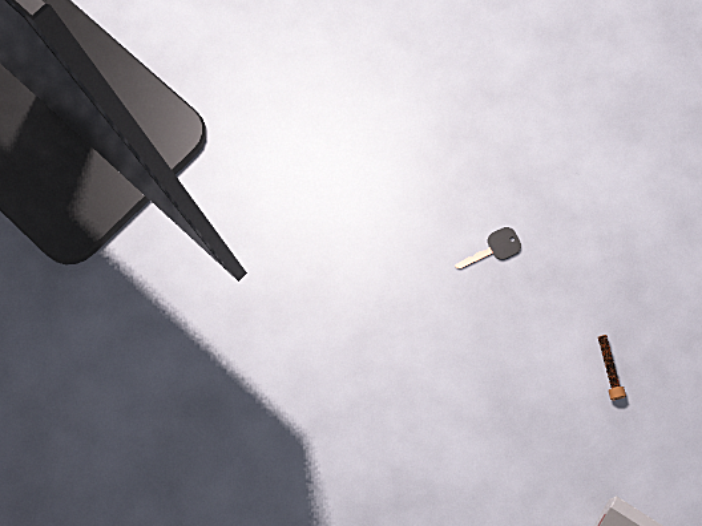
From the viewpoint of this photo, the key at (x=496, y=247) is 802 mm away.
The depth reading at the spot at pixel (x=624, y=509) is 698 mm.
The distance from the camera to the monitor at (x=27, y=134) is 865 mm.
